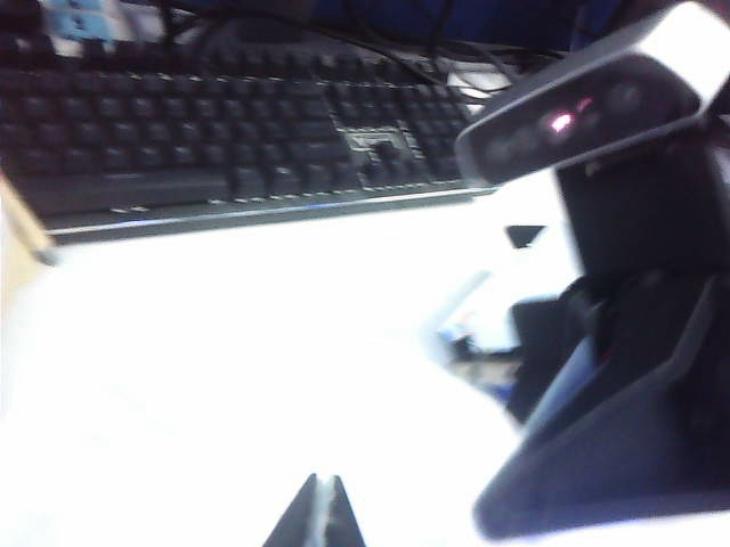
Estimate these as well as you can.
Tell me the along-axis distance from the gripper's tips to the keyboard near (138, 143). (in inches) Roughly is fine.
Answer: Approximately 10 inches
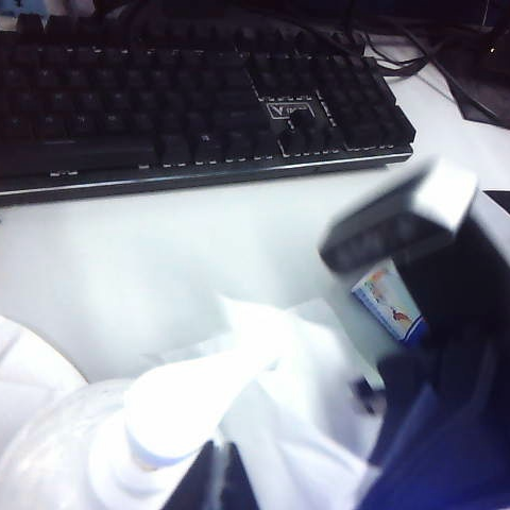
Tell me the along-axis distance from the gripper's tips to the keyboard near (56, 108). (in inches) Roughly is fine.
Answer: Approximately 10 inches
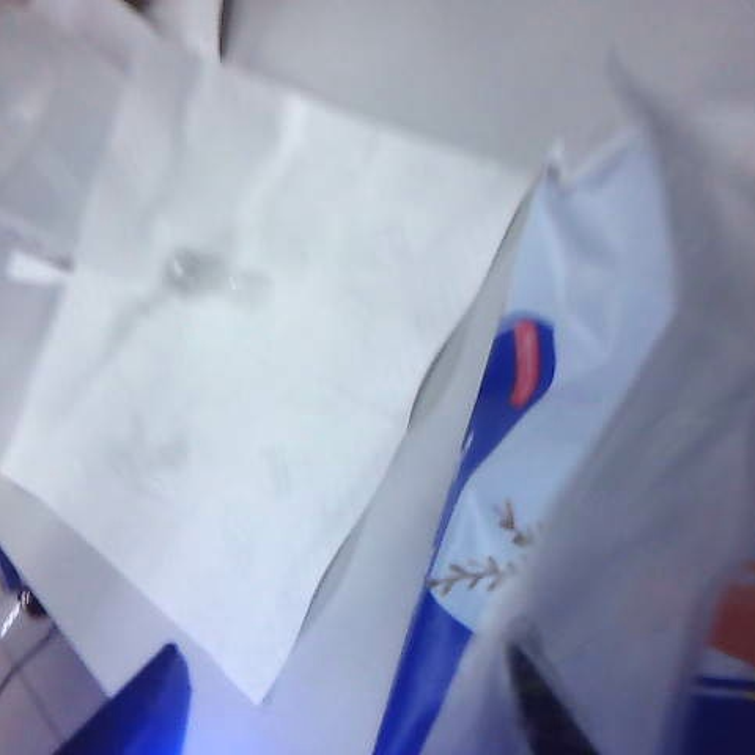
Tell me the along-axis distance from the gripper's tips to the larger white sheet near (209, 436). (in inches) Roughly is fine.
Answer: Approximately 6 inches
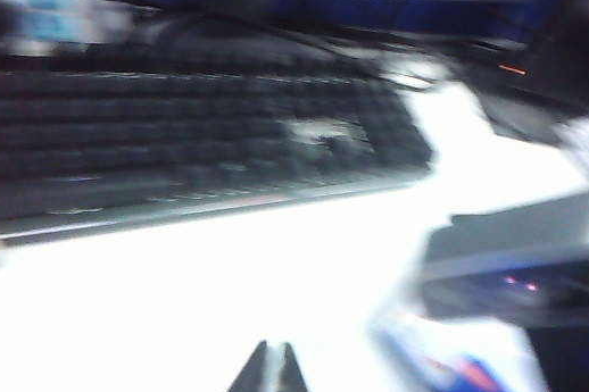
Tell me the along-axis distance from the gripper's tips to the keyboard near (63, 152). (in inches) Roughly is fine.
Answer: Approximately 8 inches
